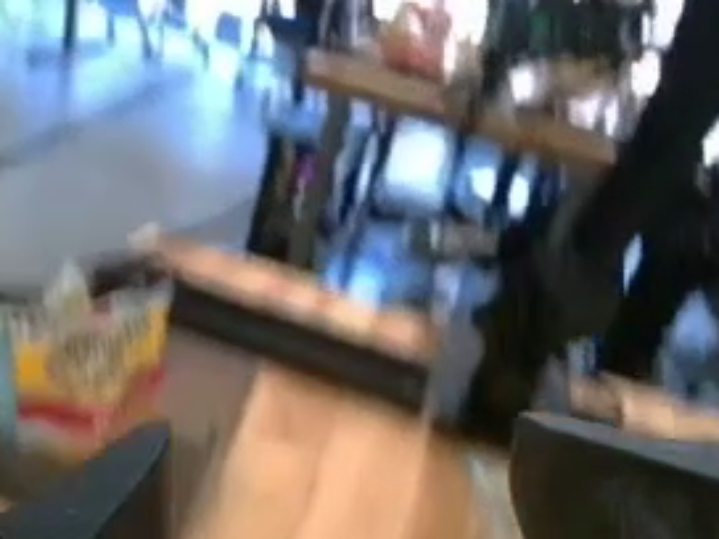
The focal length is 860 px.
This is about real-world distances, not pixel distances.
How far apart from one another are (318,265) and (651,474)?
275.2 cm

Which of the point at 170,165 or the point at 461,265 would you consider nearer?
the point at 461,265

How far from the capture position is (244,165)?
4009 mm

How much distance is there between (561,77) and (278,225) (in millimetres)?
1202

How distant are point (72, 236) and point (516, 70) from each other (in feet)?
5.05

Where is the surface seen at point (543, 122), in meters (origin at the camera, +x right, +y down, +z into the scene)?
(0.413, -0.334, 2.046)

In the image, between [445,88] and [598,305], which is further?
[445,88]

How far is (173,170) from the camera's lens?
366.0cm

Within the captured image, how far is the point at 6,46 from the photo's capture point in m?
4.52

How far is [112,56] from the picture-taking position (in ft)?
15.75

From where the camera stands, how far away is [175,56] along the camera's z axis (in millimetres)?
4836

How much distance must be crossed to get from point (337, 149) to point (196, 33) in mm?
2674

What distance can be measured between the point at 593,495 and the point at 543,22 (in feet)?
7.11

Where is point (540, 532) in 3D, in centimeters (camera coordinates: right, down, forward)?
(2.0, 3.0, 9.9)

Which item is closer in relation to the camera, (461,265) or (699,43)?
(699,43)

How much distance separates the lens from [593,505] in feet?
0.28

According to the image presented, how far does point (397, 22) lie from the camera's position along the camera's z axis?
225.4 centimetres

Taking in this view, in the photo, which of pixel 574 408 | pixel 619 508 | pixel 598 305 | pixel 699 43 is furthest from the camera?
pixel 574 408

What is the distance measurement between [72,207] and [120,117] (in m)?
1.23

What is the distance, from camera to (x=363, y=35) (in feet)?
7.49

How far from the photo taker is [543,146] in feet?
6.31

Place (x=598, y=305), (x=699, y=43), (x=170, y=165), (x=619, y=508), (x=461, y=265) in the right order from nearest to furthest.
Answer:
(x=619, y=508), (x=699, y=43), (x=598, y=305), (x=461, y=265), (x=170, y=165)

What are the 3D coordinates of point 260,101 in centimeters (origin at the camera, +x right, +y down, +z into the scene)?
(-58.1, -95.6, 491.9)
